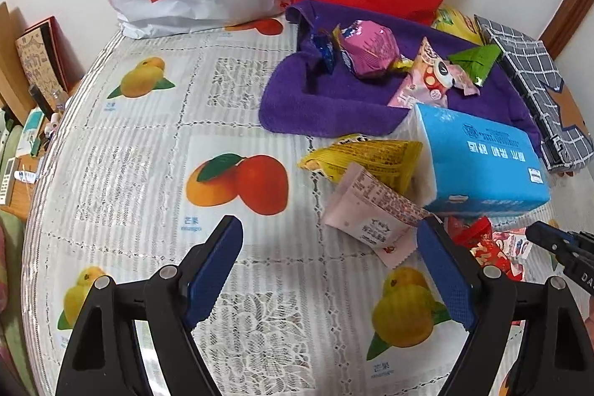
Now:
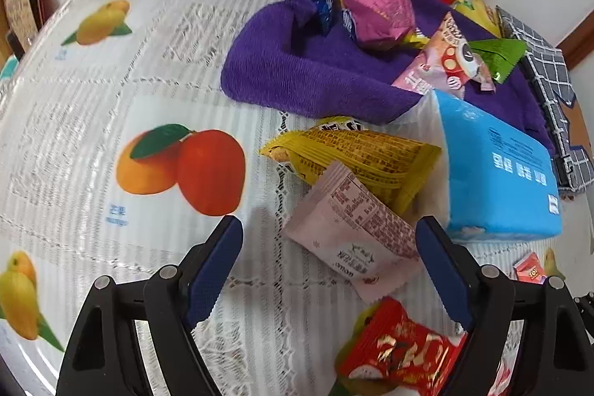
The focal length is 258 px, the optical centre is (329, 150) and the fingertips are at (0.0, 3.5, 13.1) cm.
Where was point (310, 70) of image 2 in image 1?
[325, 104]
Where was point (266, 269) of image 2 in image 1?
[312, 249]
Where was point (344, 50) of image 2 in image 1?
[347, 83]
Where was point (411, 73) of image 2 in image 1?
[401, 93]
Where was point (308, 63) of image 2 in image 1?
[322, 99]
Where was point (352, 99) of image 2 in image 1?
[359, 120]
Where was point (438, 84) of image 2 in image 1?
[423, 98]
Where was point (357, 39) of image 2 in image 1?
[356, 73]
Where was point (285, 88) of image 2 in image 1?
[308, 119]
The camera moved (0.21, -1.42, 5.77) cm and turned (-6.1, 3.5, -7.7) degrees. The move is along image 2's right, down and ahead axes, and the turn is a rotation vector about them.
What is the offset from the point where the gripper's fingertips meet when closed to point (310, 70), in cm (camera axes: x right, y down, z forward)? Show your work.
Same point in image 1: (325, 104)
Lens distortion: small
Corrected for the turn = (325, 104) rotated by (6.1, -3.5, 7.7) degrees = (317, 74)
Shift in x = 317 - 310 = 7 px, too small to triangulate
Depth by eye ≈ 14.6 cm
Right of the camera ≈ -1.1 cm
Down from the camera ≈ -4.7 cm
Offset = (right, down, depth) - fingertips = (-1.1, -4.7, 14.6) - (0.0, 3.5, 13.1) = (-1.1, -8.2, 1.5) cm
Is that point where the fingertips would close? no
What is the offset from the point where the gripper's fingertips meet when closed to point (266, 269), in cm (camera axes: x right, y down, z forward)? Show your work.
Same point in image 1: (312, 249)
Lens distortion: too large to triangulate
Depth by eye ≈ 12.4 cm
Right of the camera ≈ -3.4 cm
Down from the camera ≈ 6.3 cm
Offset = (right, down, depth) - fingertips = (-3.4, 6.3, 12.4) - (0.0, 3.5, 13.1) = (-3.4, 2.8, -0.7) cm
Is that point where the fingertips would close? no
